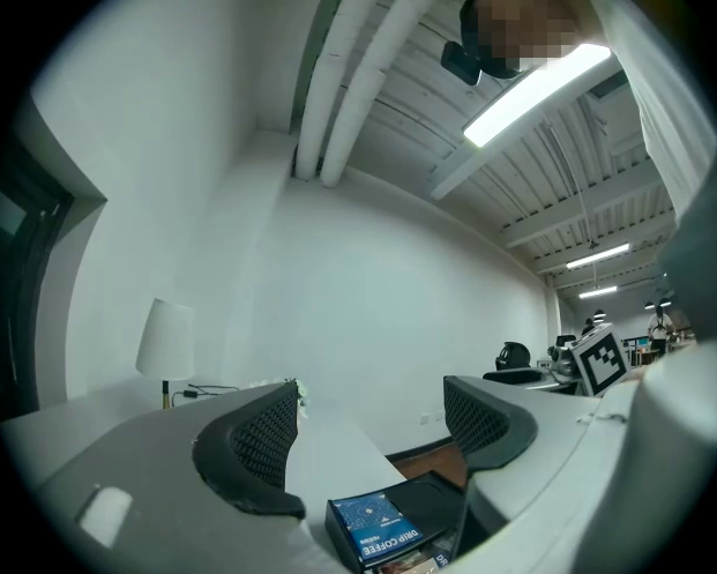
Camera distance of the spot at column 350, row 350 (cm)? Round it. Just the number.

116

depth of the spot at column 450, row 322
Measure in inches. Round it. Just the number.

59

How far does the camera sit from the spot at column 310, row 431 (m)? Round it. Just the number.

0.50

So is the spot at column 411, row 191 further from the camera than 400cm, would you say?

no

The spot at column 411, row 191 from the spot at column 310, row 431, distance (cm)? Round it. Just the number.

190

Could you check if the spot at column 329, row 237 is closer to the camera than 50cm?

no

